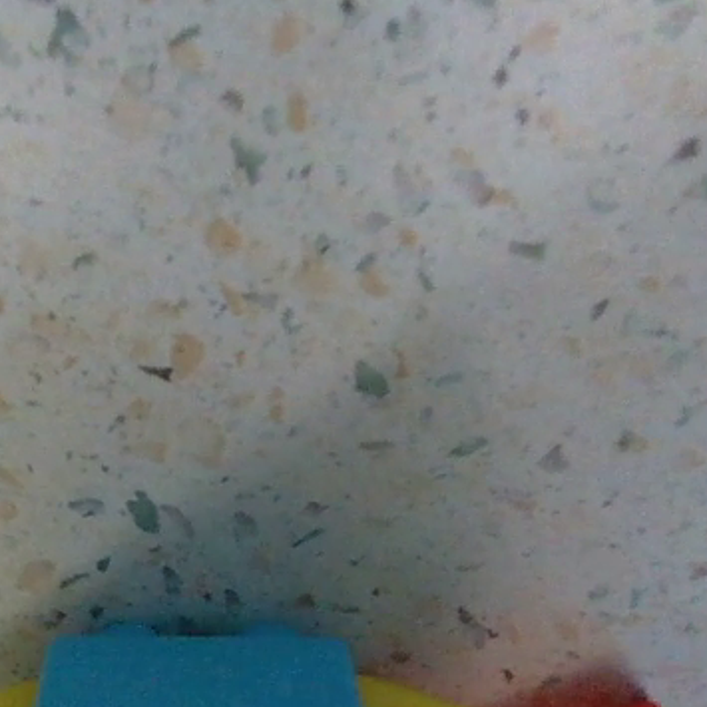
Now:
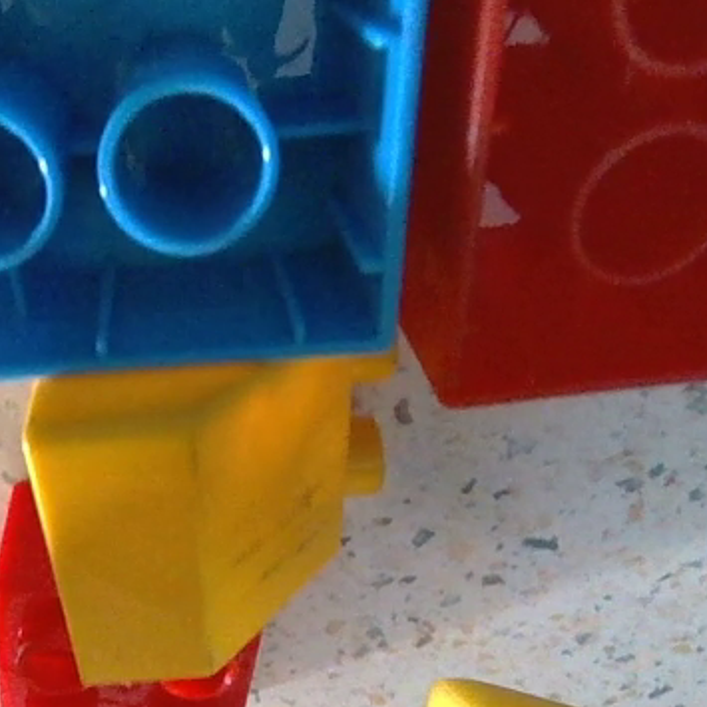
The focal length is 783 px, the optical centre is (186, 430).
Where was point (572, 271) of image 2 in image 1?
out of view
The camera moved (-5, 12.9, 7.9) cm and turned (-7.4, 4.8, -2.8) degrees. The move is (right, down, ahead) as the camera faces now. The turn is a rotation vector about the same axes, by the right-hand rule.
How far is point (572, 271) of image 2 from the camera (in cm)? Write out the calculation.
In image 1: out of view, so can't triangulate
Depth ≈ 6.1 cm
